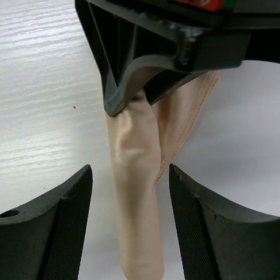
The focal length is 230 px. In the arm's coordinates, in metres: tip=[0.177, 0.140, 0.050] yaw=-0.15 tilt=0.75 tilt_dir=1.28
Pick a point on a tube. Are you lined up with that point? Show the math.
Tube: pixel (133, 175)
Going straight down, the gripper lands at: (127, 168)
Offset right in the picture ≈ 0.004 m
Offset up in the picture ≈ -0.005 m
Picture right, in the arm's axes = (cos(yaw), sin(yaw)) = (cos(-0.15), sin(-0.15)) = (0.989, -0.149)
Picture up, in the arm's axes = (-sin(yaw), cos(yaw)) = (0.149, 0.989)
Move = offset right × picture right + offset up × picture up = 0.004 × (0.989, -0.149) + (-0.005) × (0.149, 0.989) = (0.003, -0.006) m
New position = tip + move = (0.177, 0.140) + (0.003, -0.006) = (0.180, 0.134) m
Distance to move = √(0.003² + (-0.006)²) = 0.007 m
Lined up (within 0.02 m)? 0.007 < 0.02, so yes
